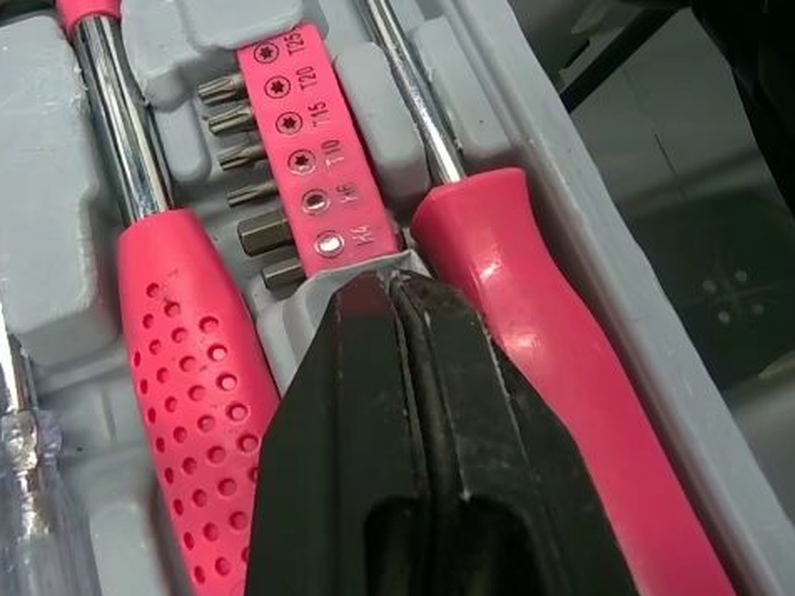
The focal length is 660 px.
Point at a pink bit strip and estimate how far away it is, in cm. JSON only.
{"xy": [294, 136], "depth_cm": 11.3}
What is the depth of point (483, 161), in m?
0.112
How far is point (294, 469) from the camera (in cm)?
6.1
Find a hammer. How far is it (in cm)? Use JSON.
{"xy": [129, 159], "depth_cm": 11.4}
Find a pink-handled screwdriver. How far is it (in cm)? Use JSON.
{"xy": [548, 329], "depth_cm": 9.5}
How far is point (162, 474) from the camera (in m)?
0.097
